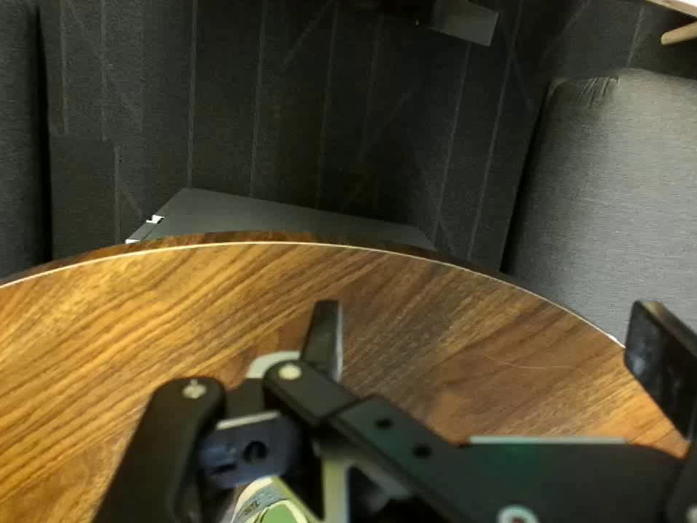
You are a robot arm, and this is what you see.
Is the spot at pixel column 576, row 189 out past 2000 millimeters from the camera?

nope

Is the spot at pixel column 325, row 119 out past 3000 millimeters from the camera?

nope

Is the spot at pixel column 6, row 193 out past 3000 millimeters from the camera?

nope

